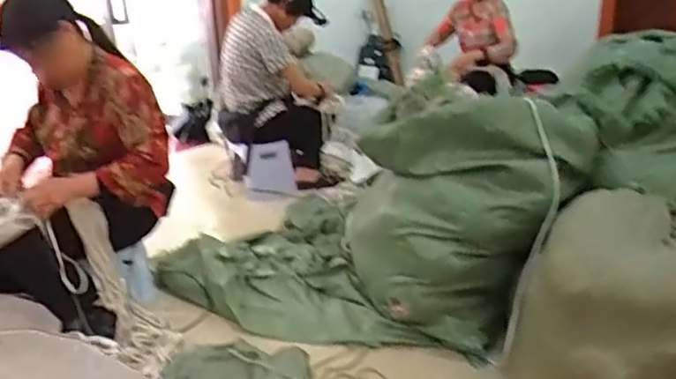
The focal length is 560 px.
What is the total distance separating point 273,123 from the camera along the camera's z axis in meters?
2.768

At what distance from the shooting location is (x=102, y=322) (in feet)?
5.110

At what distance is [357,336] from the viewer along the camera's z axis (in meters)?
1.568

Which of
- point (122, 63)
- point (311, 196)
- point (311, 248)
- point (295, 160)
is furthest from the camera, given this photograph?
point (295, 160)

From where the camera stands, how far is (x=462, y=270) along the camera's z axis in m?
1.402

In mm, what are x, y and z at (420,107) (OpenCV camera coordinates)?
(231, -229, 1573)

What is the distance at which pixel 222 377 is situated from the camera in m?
1.355

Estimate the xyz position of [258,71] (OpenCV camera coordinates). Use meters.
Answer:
(-0.364, -0.537, 2.559)

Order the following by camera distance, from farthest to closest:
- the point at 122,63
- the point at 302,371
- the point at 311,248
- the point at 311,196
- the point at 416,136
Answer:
1. the point at 311,196
2. the point at 311,248
3. the point at 122,63
4. the point at 416,136
5. the point at 302,371

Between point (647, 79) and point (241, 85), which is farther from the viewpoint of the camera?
point (241, 85)

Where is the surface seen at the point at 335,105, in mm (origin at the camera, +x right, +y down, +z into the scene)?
(-11, -424, 2828)

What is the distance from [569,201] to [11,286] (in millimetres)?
1466

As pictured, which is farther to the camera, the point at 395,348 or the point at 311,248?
the point at 311,248

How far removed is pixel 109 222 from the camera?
1.601 m

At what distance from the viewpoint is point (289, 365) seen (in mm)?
1252

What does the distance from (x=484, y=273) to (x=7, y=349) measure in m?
1.126

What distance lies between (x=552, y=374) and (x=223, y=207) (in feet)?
6.312

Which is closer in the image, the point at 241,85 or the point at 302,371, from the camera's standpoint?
the point at 302,371

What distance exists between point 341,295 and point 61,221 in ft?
2.662

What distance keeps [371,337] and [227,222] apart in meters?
1.225

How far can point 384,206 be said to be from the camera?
158.1 centimetres

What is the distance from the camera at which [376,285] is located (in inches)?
63.11

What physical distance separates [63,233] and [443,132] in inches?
41.17
